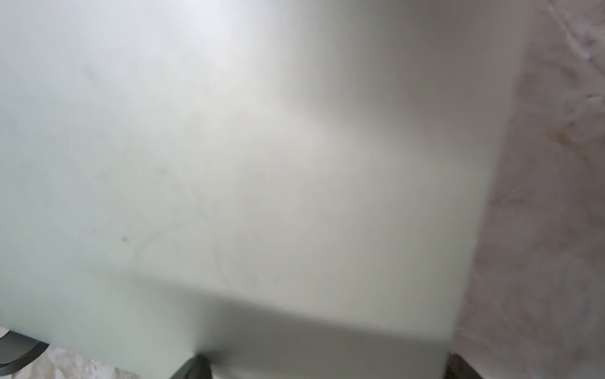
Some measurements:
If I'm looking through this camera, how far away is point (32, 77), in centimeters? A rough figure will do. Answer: Close to 5 centimeters.
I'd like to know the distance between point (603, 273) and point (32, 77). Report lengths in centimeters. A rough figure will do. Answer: Around 16 centimeters.
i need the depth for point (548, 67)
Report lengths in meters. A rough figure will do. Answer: Roughly 0.11 meters from the viewpoint.
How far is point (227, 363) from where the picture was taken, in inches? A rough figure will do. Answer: Maybe 4 inches.
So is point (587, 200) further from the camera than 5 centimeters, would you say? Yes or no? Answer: Yes
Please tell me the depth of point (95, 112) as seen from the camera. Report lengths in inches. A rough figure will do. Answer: Somewhere near 2 inches.
